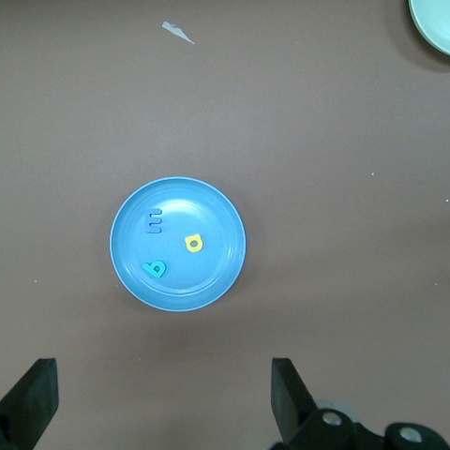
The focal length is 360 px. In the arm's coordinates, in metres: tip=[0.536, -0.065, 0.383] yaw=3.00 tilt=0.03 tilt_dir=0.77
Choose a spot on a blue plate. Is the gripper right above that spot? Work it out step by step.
Blue plate: at (178, 238)
Going straight down, the gripper lands at: (186, 241)
Gap right in the image ~ -0.013 m
Gap up in the image ~ 0.005 m
Image right, in the arm's axes = (cos(yaw), sin(yaw)) = (cos(3.00), sin(3.00)) = (-0.990, 0.141)
Image up, in the arm's axes = (-sin(yaw), cos(yaw)) = (-0.141, -0.990)
Move = gap right * image right + gap up * image up = -0.013 * (-0.990, 0.141) + 0.005 * (-0.141, -0.990) = (0.012, -0.007) m
Target = tip + move = (0.536, -0.065) + (0.012, -0.007) = (0.548, -0.072) m
Distance to move = sqrt(0.012**2 + (-0.007)**2) = 0.014 m
Lined up (within 0.02 m)? 0.014 < 0.02, so yes
